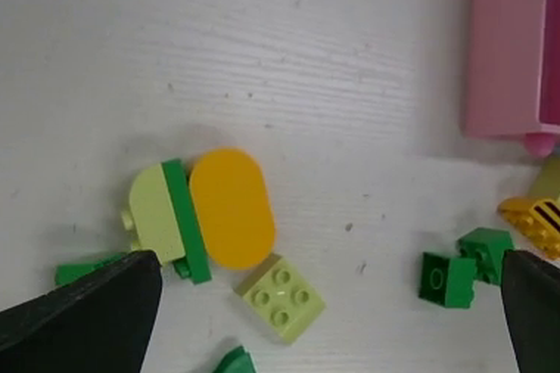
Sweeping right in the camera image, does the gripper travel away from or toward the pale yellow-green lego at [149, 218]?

Away from.

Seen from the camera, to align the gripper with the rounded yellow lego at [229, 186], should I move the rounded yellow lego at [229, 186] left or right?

Right.

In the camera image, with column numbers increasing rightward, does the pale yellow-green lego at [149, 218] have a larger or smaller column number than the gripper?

Smaller.

